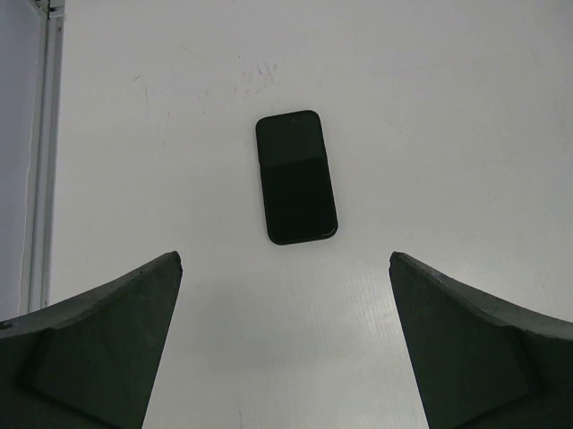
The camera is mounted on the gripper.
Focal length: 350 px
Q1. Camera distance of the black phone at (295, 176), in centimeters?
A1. About 38.8 cm.

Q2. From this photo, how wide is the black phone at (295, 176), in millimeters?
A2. About 75 mm.

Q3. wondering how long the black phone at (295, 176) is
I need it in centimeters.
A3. About 15.1 cm.

